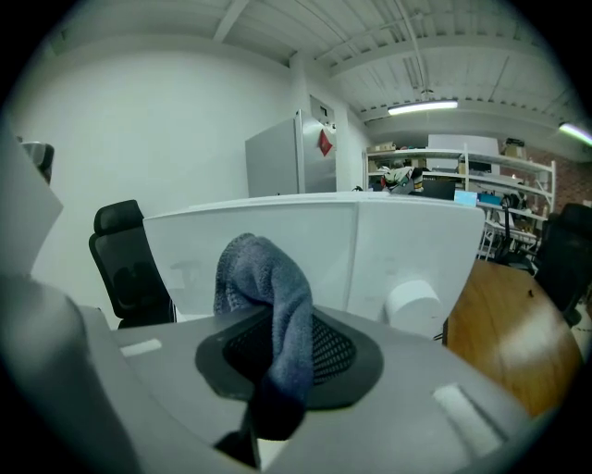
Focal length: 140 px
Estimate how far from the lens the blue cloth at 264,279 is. 0.3 feet
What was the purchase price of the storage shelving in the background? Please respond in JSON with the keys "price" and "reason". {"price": null, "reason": "The purchase price cannot be determined from the photo."}
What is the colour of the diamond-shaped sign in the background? Red
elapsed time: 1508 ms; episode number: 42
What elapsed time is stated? 1508 ms
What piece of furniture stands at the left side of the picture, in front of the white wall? It is an office chair.
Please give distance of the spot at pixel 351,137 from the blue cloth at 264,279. 9.7 feet
